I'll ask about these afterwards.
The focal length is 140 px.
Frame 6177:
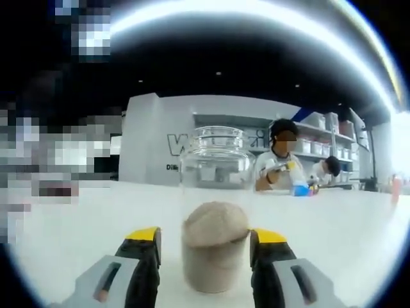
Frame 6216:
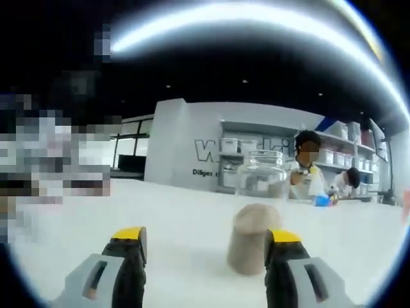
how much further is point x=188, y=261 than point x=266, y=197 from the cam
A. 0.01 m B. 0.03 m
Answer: B
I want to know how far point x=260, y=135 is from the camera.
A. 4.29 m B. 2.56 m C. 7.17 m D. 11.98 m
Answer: B
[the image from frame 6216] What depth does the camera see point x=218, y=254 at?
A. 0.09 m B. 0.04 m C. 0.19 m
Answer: C
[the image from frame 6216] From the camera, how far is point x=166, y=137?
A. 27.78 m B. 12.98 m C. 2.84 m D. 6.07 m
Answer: C
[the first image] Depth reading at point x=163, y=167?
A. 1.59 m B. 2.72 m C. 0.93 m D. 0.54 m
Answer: B
